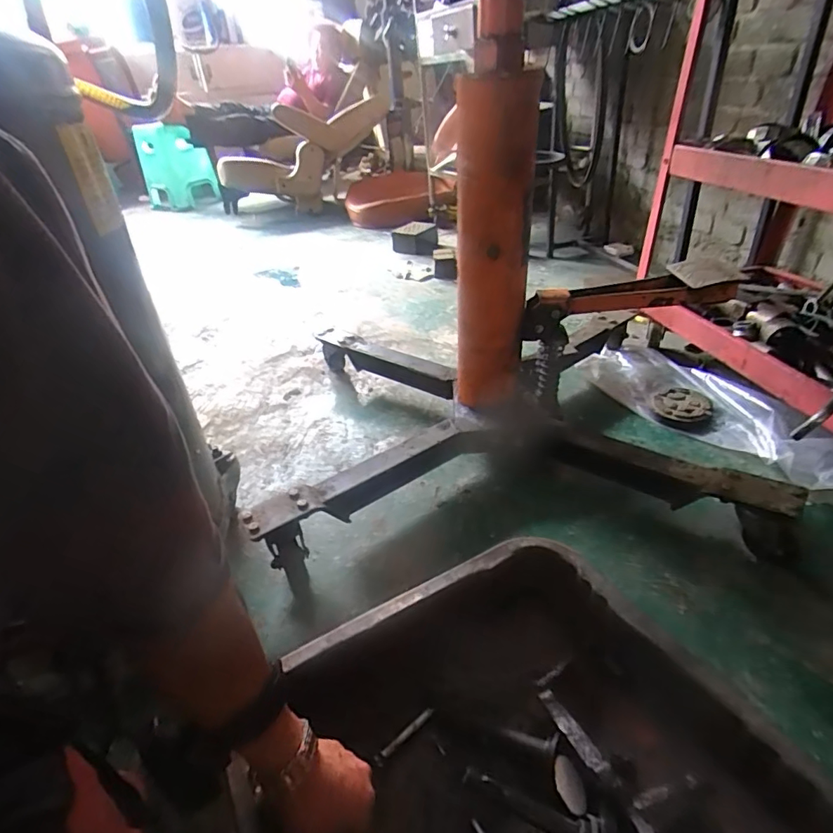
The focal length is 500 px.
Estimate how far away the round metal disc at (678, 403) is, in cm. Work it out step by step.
Opposite edges: (651, 402), (713, 409)
True size: about 12.4 cm
Size in the image = sqrt((713 - 651)^2 + (409 - 402)^2) = 62 px
Depth = focal length * true size / size in the image = 500 * 12.4 / 62 = 100.0 cm
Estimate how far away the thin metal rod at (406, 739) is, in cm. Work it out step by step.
Opposite edges: (375, 764), (433, 709)
True size: about 8.7 cm
Size in the image = sqrt((433 - 375)^2 + (764 - 709)^2) = 80 px
Depth = focal length * true size / size in the image = 500 * 8.7 / 80 = 54.4 cm
